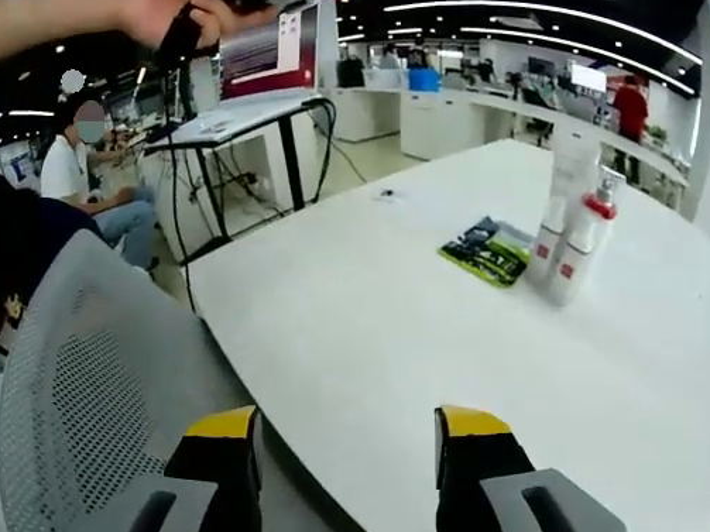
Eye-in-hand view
Depth reading at the spot at pixel [243, 47], in millimeters?
Answer: 541
Depth reading at the spot at pixel [397, 81], in millimeters?
Answer: 2948
Depth reading at the spot at pixel [480, 253], in millimeters?
Answer: 387
